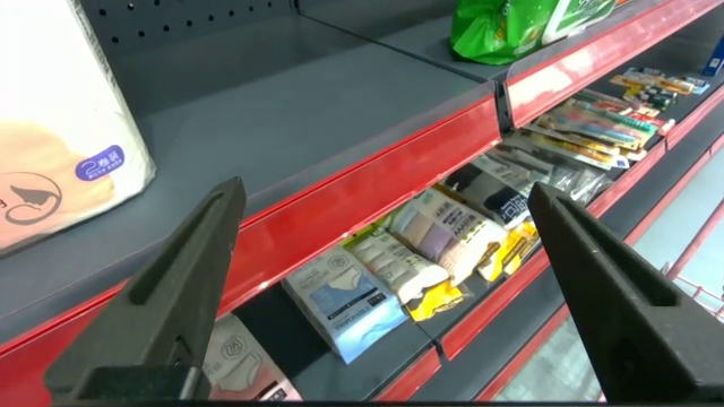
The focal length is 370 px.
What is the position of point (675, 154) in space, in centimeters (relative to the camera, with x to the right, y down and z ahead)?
(119.6, -21.4, 139.4)

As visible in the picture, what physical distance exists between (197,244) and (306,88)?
0.242 meters

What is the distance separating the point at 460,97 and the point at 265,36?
259 mm

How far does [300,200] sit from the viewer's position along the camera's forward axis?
0.216 m

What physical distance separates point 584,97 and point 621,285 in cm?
120.7

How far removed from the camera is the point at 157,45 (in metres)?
0.408

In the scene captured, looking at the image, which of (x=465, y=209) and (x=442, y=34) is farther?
(x=465, y=209)

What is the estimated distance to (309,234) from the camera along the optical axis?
223 mm

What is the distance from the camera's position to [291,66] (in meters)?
0.350

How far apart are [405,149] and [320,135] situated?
0.058 meters

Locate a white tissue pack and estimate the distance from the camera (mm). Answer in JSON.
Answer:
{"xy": [57, 124], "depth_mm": 176}

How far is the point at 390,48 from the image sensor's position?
372 millimetres

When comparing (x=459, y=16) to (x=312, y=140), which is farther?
(x=459, y=16)

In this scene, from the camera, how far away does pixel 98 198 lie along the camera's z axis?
0.200 meters

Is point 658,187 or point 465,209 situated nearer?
point 465,209

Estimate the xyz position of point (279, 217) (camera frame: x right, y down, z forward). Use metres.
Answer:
(-0.045, 0.004, 0.211)

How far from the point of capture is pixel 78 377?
0.063 m

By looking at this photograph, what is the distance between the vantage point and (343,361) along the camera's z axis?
55.8 cm
